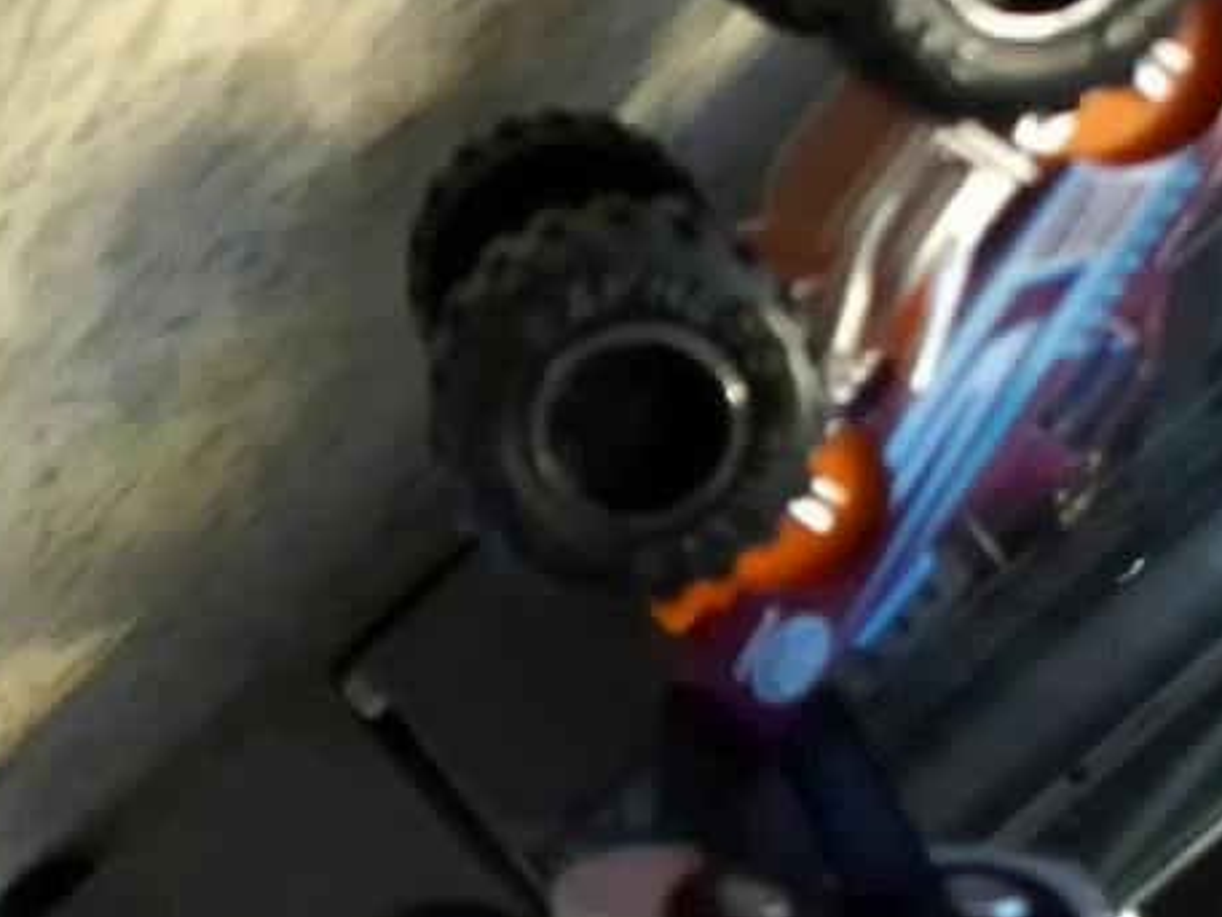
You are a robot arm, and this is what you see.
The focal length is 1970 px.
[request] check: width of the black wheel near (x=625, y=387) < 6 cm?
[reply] Yes.
